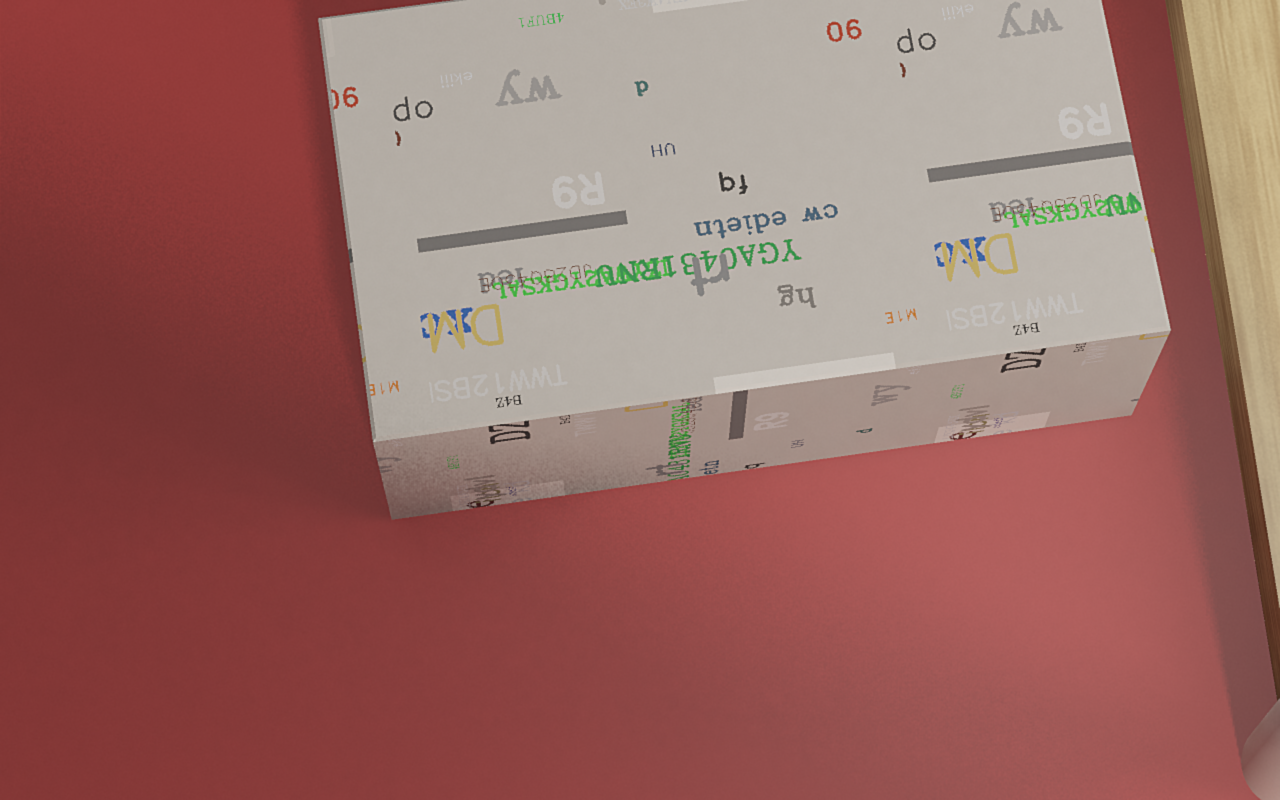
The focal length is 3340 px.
Question: What's the camera depth reading for the box at (730, 234)?
Answer: 709 mm.

Question: How far is pixel (579, 131) from where the picture was taken?
Answer: 716 mm.

Question: Measure the straight-line distance from pixel (500, 798) to the box at (730, 234).
Answer: 134 mm.

